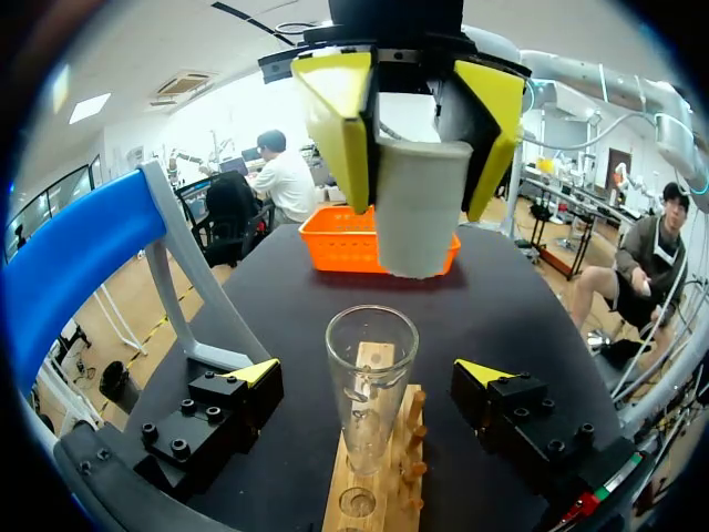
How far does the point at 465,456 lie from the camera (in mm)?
169

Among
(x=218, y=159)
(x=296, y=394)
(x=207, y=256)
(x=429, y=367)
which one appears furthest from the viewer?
(x=218, y=159)

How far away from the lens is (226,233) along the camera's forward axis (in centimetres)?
118.8

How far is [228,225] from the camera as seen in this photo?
116.1 centimetres

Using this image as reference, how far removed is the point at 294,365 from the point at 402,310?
18.1 centimetres

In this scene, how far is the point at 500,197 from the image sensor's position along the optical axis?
12.707 ft

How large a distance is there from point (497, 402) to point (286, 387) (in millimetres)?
255

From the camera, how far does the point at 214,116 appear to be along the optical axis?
3.577m

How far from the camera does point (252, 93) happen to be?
3680 mm

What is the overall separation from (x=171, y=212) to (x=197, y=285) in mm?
73

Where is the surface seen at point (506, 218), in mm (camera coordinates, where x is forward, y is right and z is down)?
(2046, 1442, -596)

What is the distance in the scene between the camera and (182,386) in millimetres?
229

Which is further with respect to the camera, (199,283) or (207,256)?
(207,256)

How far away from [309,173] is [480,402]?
1.876 metres

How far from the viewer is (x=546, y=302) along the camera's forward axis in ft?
1.159

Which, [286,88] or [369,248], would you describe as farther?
[286,88]

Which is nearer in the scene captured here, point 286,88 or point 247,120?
point 286,88

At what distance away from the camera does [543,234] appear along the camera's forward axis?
254.7 centimetres

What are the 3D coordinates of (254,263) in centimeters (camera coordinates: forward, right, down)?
(50.4, -25.9, -3.2)

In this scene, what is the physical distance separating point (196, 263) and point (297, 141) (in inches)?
220.02

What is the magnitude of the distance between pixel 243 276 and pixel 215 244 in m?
0.967

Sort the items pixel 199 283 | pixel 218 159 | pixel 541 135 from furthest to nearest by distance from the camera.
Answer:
pixel 541 135
pixel 218 159
pixel 199 283

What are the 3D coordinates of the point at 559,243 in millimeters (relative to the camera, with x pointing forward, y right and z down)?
(2316, 2581, -450)
